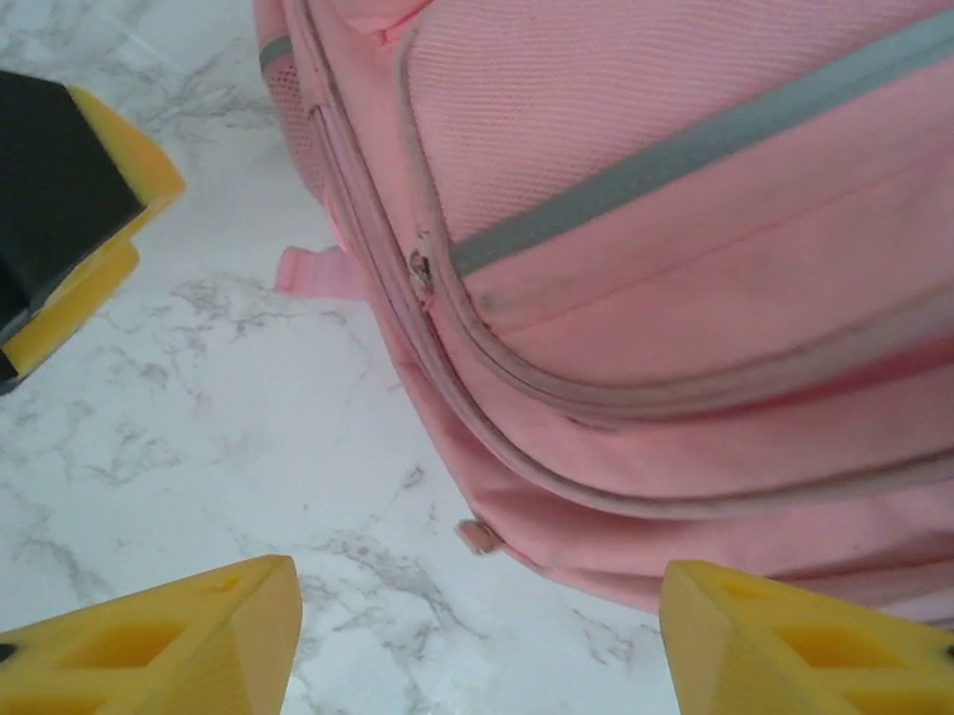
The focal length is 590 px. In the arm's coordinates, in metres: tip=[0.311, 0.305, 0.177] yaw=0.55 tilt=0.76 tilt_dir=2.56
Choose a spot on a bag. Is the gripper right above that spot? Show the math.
Bag: at (647, 231)
Going straight down, the gripper lands at: (590, 543)
Error right in the image: about 0.024 m
Error up in the image: about 0.078 m
Image right, in the arm's axes = (cos(yaw), sin(yaw)) = (cos(0.55), sin(0.55)) = (0.853, 0.523)
Image up, in the arm's axes = (-sin(yaw), cos(yaw)) = (-0.523, 0.853)
Move = error right * image right + error up * image up = 0.024 * (0.853, 0.523) + 0.078 * (-0.523, 0.853) = (-0.020, 0.079) m
Target = tip + move = (0.311, 0.305) + (-0.020, 0.079) = (0.291, 0.384) m
Distance to move = sqrt((-0.020)^2 + 0.079^2) = 0.081 m
Lined up (within 0.02 m)? 0.081 >= 0.02, so no
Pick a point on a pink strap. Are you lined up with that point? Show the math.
Pink strap: at (309, 274)
Going straight down, the gripper lands at: (590, 543)
Error right in the image: about -0.166 m
Error up in the image: about 0.131 m
Image right, in the arm's axes = (cos(yaw), sin(yaw)) = (cos(0.55), sin(0.55)) = (0.853, 0.523)
Image up, in the arm's axes = (-sin(yaw), cos(yaw)) = (-0.523, 0.853)
Move = error right * image right + error up * image up = -0.166 * (0.853, 0.523) + 0.131 * (-0.523, 0.853) = (-0.210, 0.025) m
Target = tip + move = (0.311, 0.305) + (-0.210, 0.025) = (0.101, 0.330) m
Distance to move = sqrt((-0.210)^2 + 0.025^2) = 0.211 m
Lined up (within 0.02 m)? 0.211 >= 0.02, so no
